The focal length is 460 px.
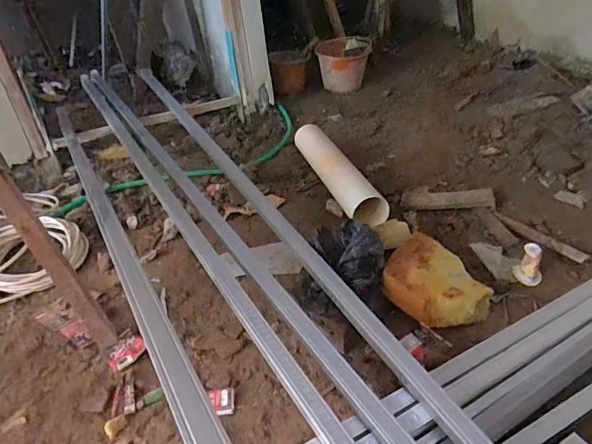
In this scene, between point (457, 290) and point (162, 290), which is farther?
point (162, 290)

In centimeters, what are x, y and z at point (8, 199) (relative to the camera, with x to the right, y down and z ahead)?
(-56.3, -4.5, 94.4)

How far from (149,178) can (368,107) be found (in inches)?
44.81

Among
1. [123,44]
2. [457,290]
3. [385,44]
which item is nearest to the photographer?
[457,290]

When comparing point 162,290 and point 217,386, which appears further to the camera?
point 162,290

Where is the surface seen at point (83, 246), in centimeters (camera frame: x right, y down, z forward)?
(-64.5, 7.4, 145.1)

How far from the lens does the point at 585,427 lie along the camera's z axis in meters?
0.81

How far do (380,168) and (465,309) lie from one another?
83.9 centimetres

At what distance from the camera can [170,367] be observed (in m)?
0.51

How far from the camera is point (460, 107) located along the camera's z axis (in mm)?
1948

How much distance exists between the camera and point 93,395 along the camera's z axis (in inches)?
39.89

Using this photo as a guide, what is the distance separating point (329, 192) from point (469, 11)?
4.569 ft

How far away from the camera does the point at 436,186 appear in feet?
5.07

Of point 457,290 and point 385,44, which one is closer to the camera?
point 457,290

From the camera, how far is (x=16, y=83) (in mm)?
1595

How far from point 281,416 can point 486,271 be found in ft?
2.08

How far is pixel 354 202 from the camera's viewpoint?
1329mm

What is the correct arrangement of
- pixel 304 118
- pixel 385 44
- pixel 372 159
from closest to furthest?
pixel 372 159 < pixel 304 118 < pixel 385 44

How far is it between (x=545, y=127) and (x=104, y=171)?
1.71 m

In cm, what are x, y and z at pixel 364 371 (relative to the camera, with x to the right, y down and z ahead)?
(14.6, 31.7, 97.3)

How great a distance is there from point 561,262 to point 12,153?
1769 millimetres

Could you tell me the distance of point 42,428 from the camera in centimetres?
95.7

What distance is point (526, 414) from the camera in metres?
0.92
